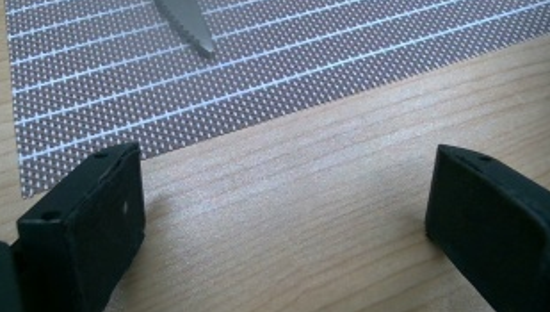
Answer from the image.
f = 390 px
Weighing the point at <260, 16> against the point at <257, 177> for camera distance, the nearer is the point at <257, 177>.
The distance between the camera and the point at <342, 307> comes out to 9.4 cm.
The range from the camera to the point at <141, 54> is 12.6 cm.
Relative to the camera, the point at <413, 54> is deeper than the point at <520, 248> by 6.9 cm.
